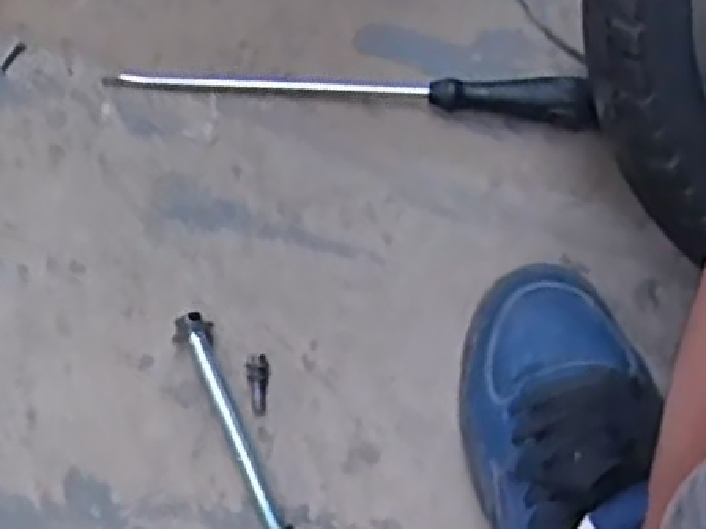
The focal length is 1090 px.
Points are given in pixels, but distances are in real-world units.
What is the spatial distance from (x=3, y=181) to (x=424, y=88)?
0.26 m

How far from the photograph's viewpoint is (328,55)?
66.4 cm

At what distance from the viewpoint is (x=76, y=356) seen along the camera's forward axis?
0.62 metres

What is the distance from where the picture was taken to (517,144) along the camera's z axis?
654 mm

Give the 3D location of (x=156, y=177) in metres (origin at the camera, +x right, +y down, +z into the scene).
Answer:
(-0.117, -0.052, 0.648)

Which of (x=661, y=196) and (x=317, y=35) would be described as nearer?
(x=661, y=196)

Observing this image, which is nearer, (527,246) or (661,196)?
(661,196)

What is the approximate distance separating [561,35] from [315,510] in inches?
12.60

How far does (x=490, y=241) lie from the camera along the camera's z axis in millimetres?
651

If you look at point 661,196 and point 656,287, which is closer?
point 661,196

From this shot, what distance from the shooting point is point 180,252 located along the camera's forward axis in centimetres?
64.0

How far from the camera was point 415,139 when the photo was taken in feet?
2.16

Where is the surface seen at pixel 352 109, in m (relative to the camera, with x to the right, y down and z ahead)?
(-0.001, -0.094, 0.660)

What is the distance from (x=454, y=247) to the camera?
653 millimetres

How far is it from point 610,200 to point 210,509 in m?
0.29

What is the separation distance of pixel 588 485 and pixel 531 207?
200 millimetres

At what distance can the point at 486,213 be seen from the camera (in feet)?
2.14

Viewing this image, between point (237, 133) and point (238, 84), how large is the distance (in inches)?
1.18

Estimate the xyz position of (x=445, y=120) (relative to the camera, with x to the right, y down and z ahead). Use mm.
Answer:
(55, -86, 656)

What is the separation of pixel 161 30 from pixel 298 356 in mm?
221

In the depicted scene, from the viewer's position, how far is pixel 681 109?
542 millimetres
